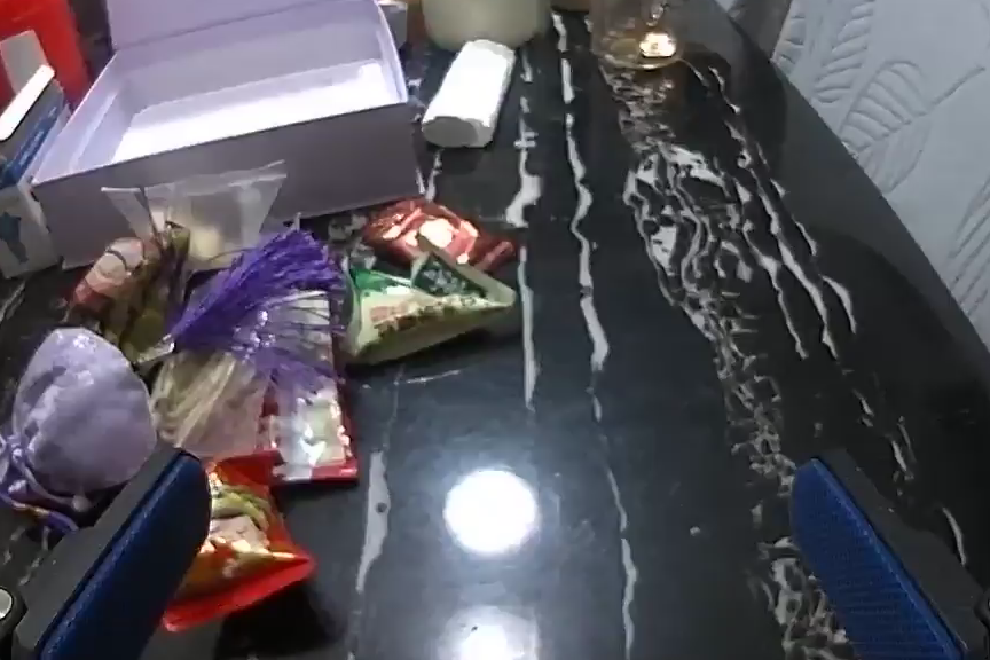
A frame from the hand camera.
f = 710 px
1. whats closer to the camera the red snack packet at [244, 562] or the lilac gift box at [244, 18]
the red snack packet
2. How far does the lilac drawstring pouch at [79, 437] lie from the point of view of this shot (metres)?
0.220 m
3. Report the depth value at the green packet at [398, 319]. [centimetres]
28.6 cm
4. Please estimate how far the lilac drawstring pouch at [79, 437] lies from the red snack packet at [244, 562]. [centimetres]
9.0 cm
